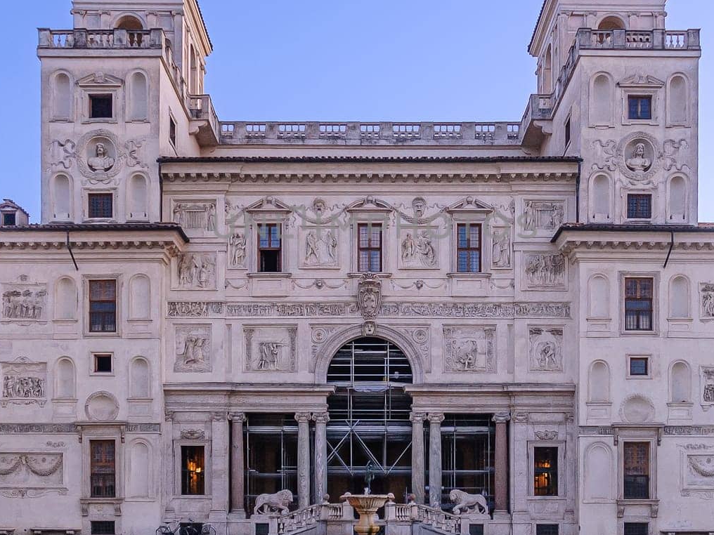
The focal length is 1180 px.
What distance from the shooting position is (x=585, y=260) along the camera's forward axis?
4133 centimetres

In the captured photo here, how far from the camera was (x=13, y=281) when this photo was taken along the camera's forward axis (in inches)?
1656

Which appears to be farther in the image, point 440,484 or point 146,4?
point 146,4

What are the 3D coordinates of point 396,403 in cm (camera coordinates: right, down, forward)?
(142, 494, 4308)

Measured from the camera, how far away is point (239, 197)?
1698 inches

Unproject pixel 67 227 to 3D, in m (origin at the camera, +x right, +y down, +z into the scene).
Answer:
(-10.13, -1.42, 41.43)

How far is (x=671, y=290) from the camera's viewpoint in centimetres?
4173

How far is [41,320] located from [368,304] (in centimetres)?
1158

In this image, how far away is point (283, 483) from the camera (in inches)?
1683

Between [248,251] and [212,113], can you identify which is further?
[212,113]

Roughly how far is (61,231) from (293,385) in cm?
982

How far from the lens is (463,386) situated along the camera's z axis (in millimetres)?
42146

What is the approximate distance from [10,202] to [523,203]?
62.2ft

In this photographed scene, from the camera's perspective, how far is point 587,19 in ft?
159

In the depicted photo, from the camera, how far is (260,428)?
42645 mm

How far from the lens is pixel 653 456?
1606 inches

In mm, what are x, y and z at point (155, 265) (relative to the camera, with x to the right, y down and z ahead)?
(-7114, -67, 41781)

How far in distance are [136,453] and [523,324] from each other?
14.3 meters

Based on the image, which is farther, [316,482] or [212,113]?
[212,113]

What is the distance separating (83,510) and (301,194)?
13.4 meters

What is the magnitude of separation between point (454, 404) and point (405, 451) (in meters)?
2.74
